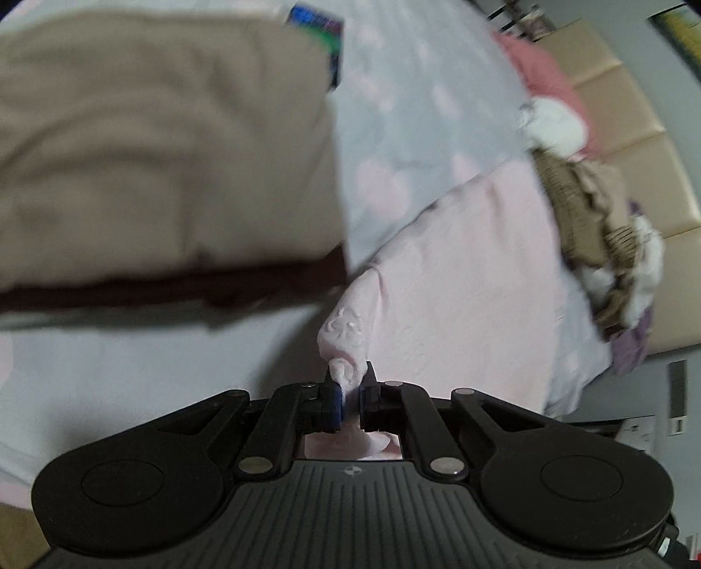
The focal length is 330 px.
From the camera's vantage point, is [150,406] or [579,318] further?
[579,318]

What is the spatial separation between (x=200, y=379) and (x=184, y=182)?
0.381 feet

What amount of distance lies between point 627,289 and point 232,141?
0.84 m

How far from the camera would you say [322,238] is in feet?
0.55

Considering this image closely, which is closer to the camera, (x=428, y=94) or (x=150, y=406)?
(x=150, y=406)

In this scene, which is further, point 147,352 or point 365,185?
point 365,185

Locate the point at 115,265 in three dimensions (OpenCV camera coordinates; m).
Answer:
(-0.106, -0.012, 0.116)

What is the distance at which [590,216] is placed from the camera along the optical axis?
1.938 feet

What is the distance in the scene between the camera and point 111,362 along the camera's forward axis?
0.15m

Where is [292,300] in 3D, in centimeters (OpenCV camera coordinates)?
(-4.4, 0.6, 22.6)

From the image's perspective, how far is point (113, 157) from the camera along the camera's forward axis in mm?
105

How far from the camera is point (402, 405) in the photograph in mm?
90

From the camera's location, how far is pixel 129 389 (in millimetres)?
150

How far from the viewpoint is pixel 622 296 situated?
0.58 metres

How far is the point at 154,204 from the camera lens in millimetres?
117

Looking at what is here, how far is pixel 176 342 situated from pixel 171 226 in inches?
3.23

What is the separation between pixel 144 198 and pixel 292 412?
0.11 metres
